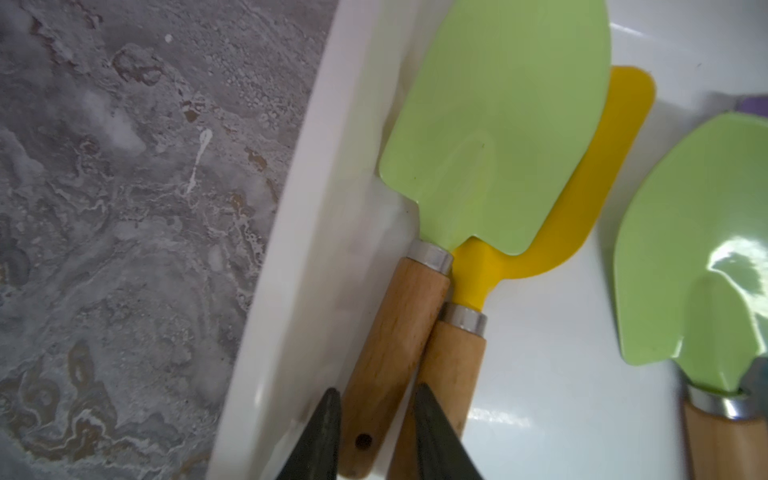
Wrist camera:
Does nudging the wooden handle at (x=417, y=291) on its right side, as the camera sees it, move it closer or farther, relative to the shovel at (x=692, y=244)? farther
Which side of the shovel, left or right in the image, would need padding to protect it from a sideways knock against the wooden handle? left
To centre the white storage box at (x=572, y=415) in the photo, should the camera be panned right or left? right
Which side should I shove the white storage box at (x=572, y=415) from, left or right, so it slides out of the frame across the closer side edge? left
